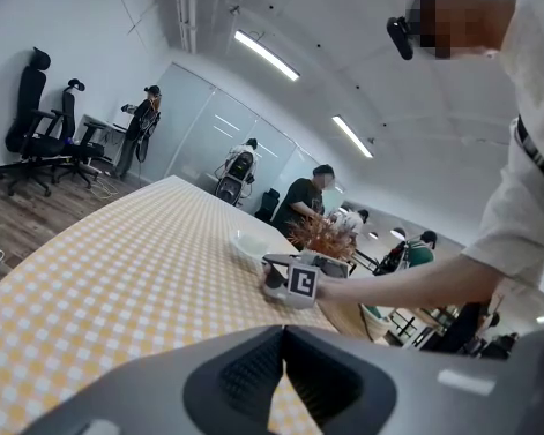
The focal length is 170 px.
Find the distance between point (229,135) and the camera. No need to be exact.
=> 3.4m
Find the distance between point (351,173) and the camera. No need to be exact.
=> 4.8m
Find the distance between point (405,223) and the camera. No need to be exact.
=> 3.3m
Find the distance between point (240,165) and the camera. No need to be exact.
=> 2.5m
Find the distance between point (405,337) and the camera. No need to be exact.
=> 2.2m
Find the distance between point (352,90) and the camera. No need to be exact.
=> 2.9m
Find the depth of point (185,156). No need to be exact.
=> 3.3m
